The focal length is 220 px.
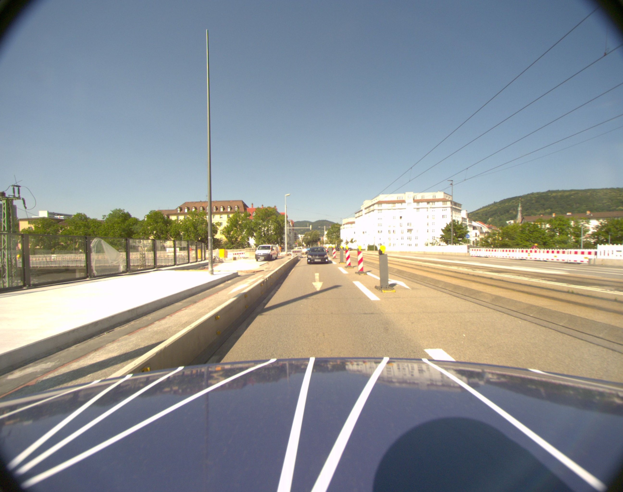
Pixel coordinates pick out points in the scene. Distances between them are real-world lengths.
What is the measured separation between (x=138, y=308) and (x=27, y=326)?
178cm

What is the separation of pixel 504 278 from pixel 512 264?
36.1 feet

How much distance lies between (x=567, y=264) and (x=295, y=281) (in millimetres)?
21432

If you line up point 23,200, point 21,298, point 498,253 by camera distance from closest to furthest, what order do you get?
point 21,298 → point 23,200 → point 498,253

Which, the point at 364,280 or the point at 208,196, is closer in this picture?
the point at 364,280

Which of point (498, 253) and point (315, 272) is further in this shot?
point (498, 253)

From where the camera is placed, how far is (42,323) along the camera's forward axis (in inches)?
180

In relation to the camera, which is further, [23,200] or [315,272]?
[23,200]

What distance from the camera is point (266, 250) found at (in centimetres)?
2589

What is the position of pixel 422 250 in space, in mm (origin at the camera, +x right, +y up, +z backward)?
(20416, -314, -40684)

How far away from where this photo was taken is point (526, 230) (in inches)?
2484

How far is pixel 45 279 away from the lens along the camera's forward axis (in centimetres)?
5982

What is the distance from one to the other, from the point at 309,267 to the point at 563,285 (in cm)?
1256

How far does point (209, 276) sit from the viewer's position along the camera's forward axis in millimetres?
10765

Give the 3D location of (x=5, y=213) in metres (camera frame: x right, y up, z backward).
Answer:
(-21.05, 2.40, -14.99)

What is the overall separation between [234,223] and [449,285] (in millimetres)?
78127

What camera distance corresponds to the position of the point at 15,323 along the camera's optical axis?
4.53m

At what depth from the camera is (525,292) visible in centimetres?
630

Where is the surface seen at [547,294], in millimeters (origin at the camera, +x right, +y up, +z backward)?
(6433, -1264, -5985)

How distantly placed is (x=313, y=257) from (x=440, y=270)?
357 inches

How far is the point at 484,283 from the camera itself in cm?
785

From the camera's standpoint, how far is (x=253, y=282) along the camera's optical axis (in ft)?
34.4

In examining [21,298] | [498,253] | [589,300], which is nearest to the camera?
[589,300]
